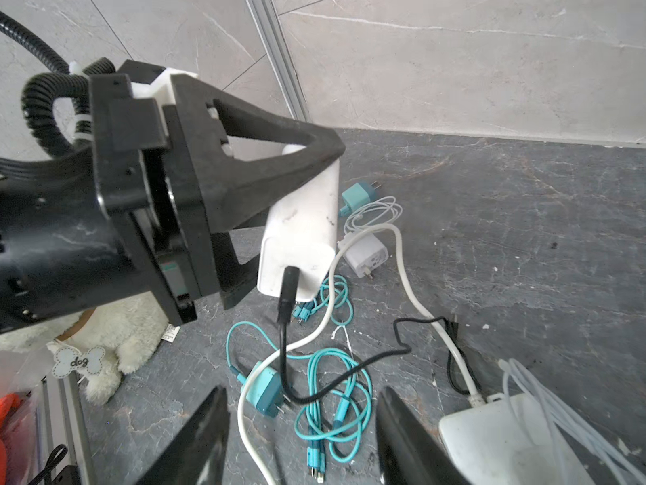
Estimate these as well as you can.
Farther one, pixel (573,391) or pixel (83,73)?
=> Pixel (573,391).
Determine the additional camera distance of pixel (288,428) over pixel (188,105).
=> 19.2 cm.
How far is pixel (286,236) to pixel (573,391)?
=> 28.9 cm.
Is pixel (329,166) less than 30 cm from the camera? Answer yes or no.
=> Yes.
